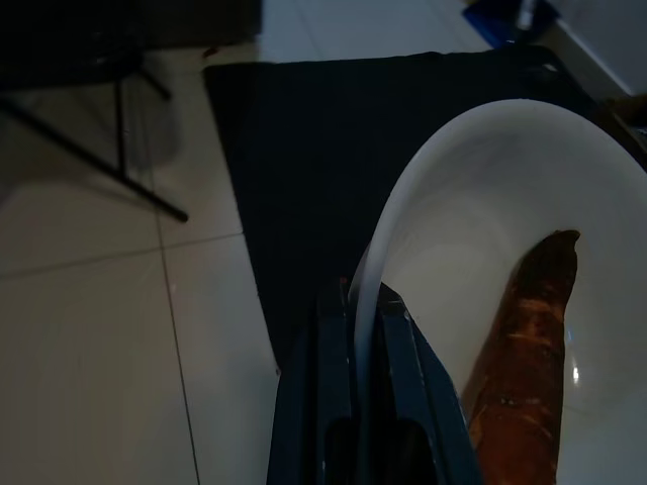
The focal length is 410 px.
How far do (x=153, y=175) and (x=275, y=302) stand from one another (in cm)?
40.8

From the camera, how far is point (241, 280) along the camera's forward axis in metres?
0.842

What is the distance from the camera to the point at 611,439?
0.141m

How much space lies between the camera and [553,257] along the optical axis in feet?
0.481

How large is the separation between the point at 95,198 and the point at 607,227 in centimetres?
94.7

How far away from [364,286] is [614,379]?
0.414ft

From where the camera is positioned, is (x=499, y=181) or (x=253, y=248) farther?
(x=253, y=248)

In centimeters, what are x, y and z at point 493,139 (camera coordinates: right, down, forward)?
(5.0, -3.1, 11.9)

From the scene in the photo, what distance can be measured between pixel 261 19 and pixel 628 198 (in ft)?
3.887

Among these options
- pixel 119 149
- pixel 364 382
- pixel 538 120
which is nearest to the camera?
pixel 364 382

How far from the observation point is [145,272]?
0.825m

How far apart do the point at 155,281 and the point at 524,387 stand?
80.7 centimetres

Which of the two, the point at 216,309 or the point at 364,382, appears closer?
the point at 364,382

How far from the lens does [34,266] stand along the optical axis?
0.810m

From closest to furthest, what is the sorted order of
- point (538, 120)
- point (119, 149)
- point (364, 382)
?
point (364, 382) → point (538, 120) → point (119, 149)

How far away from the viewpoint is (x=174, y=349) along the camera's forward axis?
774 millimetres

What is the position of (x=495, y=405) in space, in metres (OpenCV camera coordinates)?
(0.052, 0.049, 0.121)

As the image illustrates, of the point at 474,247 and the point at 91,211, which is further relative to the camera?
the point at 91,211

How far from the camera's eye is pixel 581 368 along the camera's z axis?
0.152 meters

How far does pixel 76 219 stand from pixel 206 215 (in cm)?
26.9

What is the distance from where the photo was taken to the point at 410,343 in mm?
75

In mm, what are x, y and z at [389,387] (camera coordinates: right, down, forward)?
(11, 24, 69)

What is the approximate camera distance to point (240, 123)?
102.5cm
